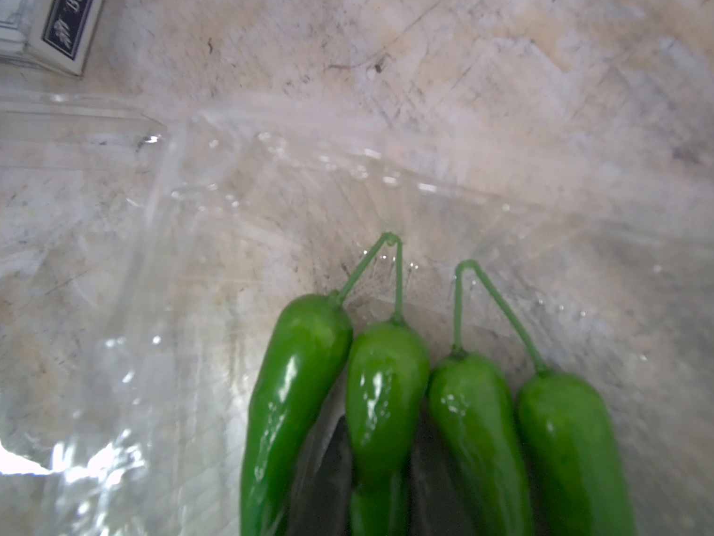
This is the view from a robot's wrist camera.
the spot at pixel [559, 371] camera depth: 4 inches.
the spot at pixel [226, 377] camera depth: 4 inches.
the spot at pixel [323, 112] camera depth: 4 inches.
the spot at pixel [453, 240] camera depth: 4 inches.
